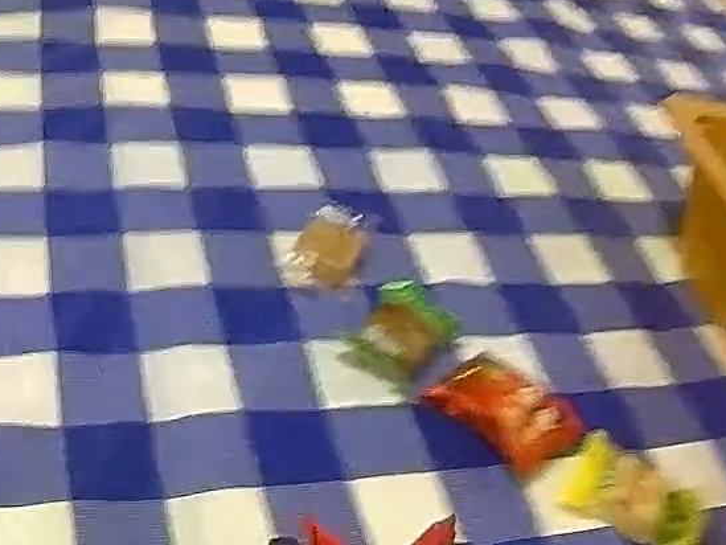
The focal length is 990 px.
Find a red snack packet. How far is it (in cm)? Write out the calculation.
Location: (517, 414)
Opposite edges: (455, 369), (561, 453)
Apparent span = sqrt((561 - 455)**2 + (453 - 369)**2) = 135 px
Actual span ~ 4.4 cm
Depth = focal length * actual span / apparent span = 990 * 4.4 / 135 = 32.3 cm
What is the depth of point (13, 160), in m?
0.362
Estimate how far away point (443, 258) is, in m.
0.384
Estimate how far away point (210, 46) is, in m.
0.455
